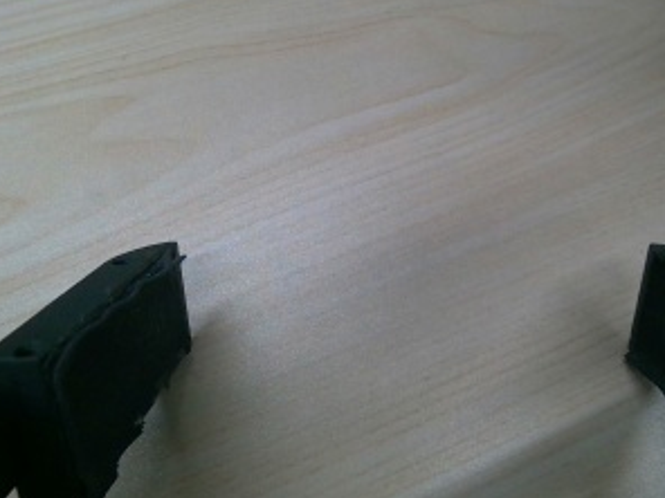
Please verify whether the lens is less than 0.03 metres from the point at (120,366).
No
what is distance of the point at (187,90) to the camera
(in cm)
13.7 centimetres.
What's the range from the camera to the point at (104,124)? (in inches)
Somewhere near 5.3 inches.
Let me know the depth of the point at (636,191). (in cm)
It's about 11.5 centimetres away.
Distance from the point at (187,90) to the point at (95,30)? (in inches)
It comes to 1.6 inches.
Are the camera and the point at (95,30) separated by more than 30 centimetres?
No
